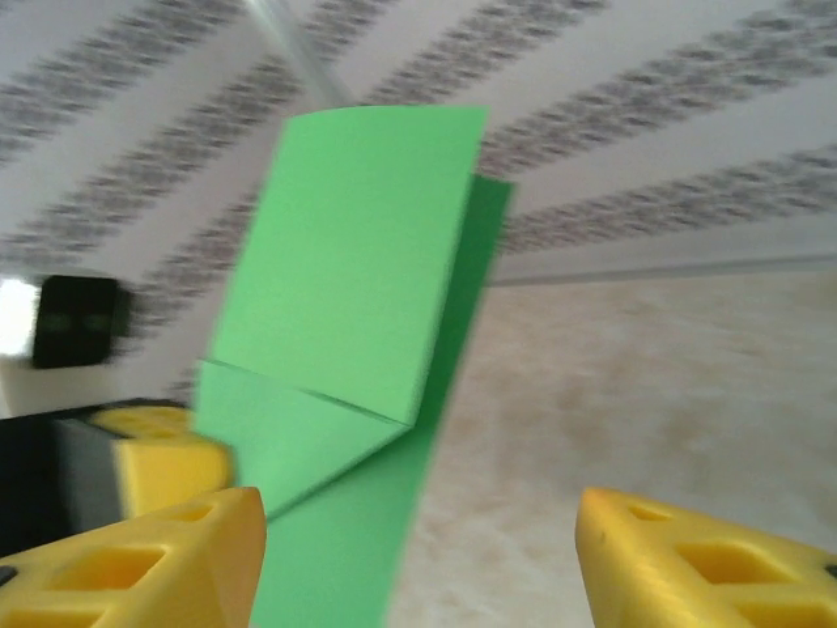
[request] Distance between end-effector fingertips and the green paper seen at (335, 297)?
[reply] roughly 3.9 inches
